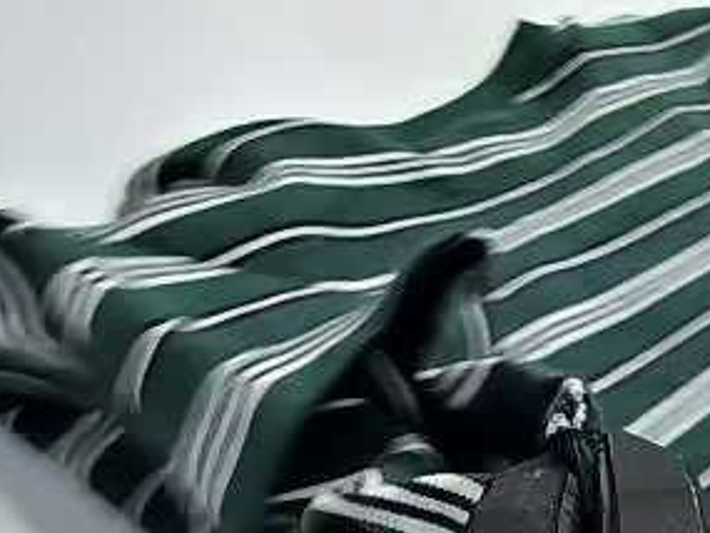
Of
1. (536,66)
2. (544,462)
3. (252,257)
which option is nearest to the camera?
(544,462)

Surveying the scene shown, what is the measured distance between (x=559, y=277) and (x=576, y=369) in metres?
0.037

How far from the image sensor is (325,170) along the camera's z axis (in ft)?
0.815

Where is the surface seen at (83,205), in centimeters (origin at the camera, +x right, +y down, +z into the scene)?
(-8.0, -1.6, 26.4)

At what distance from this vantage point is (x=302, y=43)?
33.4cm

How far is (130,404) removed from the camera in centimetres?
15.7

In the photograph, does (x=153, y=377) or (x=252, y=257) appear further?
(x=252, y=257)

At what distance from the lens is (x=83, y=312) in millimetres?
169

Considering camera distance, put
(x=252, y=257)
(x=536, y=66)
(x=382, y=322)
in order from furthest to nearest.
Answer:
1. (x=536, y=66)
2. (x=252, y=257)
3. (x=382, y=322)

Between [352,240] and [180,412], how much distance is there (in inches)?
3.66

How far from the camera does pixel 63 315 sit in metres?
0.170

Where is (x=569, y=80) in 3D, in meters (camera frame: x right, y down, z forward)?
(0.082, -0.070, 0.298)

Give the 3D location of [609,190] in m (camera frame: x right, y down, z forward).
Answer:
(0.086, -0.027, 0.256)

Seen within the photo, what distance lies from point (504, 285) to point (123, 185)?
4.93 inches

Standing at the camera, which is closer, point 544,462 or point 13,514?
point 544,462

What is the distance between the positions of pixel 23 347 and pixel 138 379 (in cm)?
3.1

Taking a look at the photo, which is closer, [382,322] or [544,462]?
[544,462]

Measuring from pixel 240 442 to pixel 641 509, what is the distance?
0.081 meters

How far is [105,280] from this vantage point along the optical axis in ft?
0.562

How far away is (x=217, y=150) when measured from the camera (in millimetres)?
254

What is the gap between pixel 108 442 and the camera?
0.576ft

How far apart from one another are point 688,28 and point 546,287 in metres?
0.173

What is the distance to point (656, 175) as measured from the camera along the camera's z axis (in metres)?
0.262
